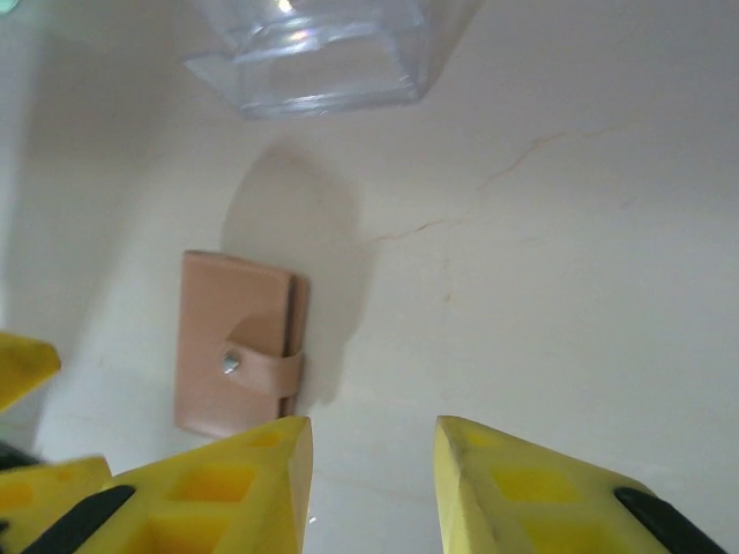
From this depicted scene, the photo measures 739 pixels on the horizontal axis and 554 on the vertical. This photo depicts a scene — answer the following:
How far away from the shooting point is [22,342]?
0.208 metres

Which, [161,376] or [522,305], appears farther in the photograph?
[161,376]

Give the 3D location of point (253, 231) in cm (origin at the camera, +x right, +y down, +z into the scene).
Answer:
(-6.4, -2.6, 25.5)

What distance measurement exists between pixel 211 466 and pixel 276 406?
175mm

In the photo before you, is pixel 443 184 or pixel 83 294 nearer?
pixel 443 184

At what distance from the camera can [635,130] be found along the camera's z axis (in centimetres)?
16.9

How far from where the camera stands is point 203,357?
0.252 metres

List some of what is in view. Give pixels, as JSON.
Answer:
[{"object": "clear plastic box", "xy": [313, 59]}]

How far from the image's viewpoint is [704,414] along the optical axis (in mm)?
167

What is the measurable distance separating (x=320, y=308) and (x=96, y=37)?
24.3cm

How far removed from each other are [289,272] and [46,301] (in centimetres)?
24.8

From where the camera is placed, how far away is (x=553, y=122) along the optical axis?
0.181 meters

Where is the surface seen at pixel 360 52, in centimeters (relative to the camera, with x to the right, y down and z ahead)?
(-0.3, -10.7, 21.5)

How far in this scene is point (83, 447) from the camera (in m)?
0.351

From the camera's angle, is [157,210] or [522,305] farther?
[157,210]

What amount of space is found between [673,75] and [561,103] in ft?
0.123

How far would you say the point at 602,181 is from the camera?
175 millimetres

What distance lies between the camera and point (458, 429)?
0.083 metres
